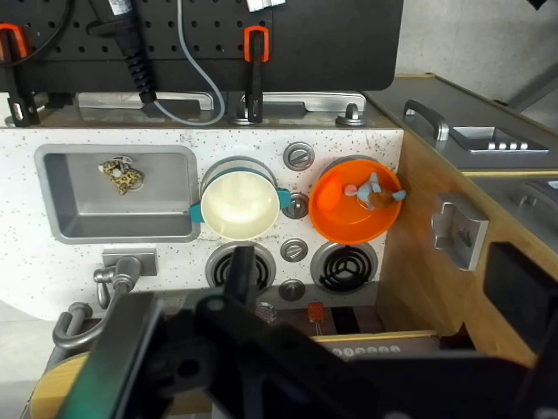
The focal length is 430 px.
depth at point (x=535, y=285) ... 12.2 cm
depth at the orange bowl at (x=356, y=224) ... 72.6 cm
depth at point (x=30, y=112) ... 50.6 cm
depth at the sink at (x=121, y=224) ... 82.6 cm
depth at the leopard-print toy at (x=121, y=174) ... 80.8 cm
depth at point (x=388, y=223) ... 70.6 cm
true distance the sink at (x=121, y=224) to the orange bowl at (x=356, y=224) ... 44.2 cm
